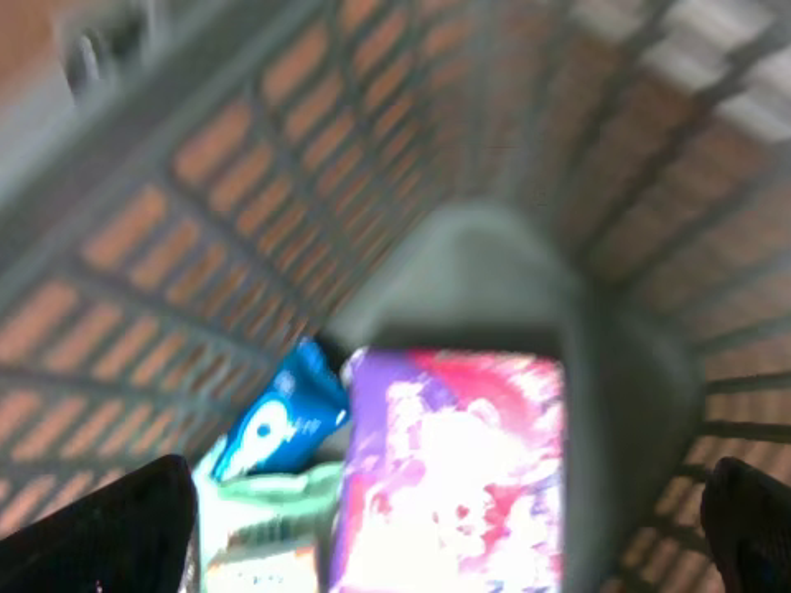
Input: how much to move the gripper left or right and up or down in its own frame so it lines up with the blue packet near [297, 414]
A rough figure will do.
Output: Left 8 cm; down 12 cm
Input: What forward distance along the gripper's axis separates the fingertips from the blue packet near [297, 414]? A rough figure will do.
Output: 17 cm
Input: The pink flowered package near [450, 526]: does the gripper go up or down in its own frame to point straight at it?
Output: Down
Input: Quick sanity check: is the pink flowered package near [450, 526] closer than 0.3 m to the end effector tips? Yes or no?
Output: Yes
